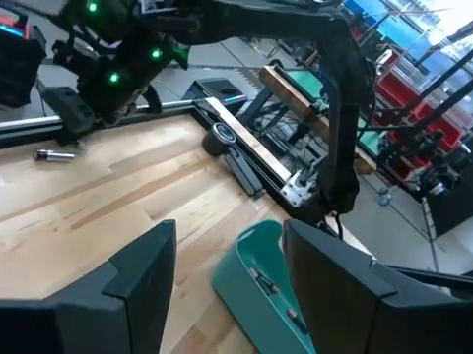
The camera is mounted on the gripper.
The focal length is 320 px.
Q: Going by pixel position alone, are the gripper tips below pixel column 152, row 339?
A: No.
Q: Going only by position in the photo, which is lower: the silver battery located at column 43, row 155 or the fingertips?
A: The fingertips.
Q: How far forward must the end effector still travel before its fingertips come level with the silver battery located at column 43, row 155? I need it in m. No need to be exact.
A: 0.31 m.
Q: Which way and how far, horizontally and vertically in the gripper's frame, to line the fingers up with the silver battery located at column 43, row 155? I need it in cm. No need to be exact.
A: 23 cm left, then 6 cm down.
